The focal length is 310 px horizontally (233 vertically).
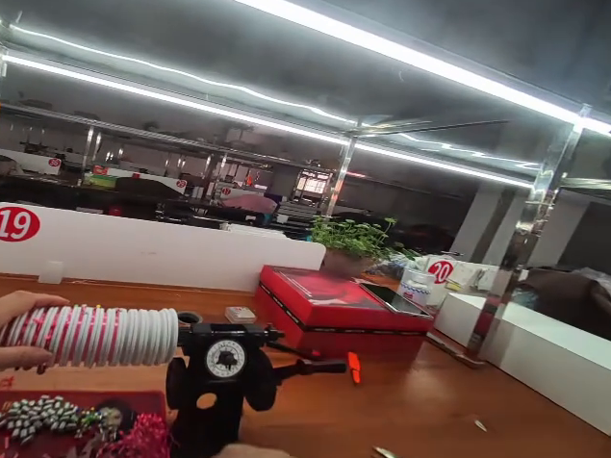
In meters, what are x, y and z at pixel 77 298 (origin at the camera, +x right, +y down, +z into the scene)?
(-0.462, 0.199, 0.555)

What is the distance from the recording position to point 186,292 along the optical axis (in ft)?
2.447

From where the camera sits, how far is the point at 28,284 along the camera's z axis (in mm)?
545

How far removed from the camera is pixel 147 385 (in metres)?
0.417

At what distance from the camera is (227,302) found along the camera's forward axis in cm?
75.4

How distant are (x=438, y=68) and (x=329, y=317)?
0.576 meters

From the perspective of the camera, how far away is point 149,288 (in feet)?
2.343

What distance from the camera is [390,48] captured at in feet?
1.449

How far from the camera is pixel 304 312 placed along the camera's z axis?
637 mm

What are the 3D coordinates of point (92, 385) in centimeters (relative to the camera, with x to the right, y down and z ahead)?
(-27.9, 28.0, 38.1)

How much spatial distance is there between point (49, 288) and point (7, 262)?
119 mm

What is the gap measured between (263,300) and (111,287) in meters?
0.376

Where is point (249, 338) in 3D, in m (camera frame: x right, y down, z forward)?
(-0.071, 0.175, 0.391)

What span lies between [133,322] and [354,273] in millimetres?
780

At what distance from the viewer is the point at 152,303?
25.08 inches

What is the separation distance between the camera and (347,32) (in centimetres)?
39.8
